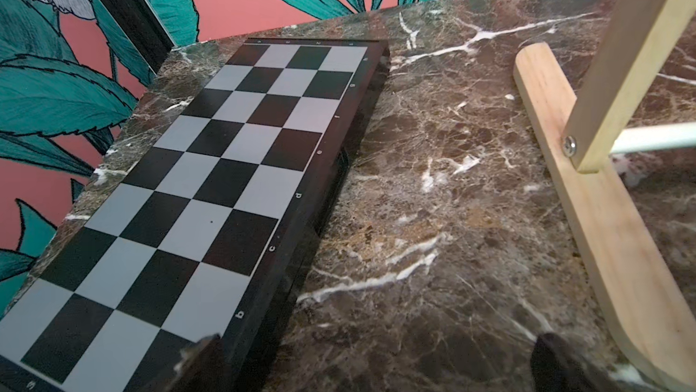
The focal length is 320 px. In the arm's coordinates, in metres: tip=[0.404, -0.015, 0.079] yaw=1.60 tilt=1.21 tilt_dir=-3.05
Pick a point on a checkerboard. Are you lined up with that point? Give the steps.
Checkerboard: at (204, 188)
Where the gripper would land if lowered vertically: (394, 389)
Gap right in the image ≈ -0.113 m
Gap up in the image ≈ 0.098 m
Image right, in the arm's axes = (cos(yaw), sin(yaw)) = (cos(1.60), sin(1.60)) = (-0.029, 1.000)
Image up, in the arm's axes = (-sin(yaw), cos(yaw)) = (-1.000, -0.029)
Move = gap right × image right + gap up × image up = -0.113 × (-0.029, 1.000) + 0.098 × (-1.000, -0.029) = (-0.095, -0.116) m
Goal = tip + move = (0.404, -0.015) + (-0.095, -0.116) = (0.309, -0.131) m
Distance to move = √((-0.095)² + (-0.116)²) = 0.150 m
Lined up (within 0.02 m)? 0.150 ≥ 0.02, so no
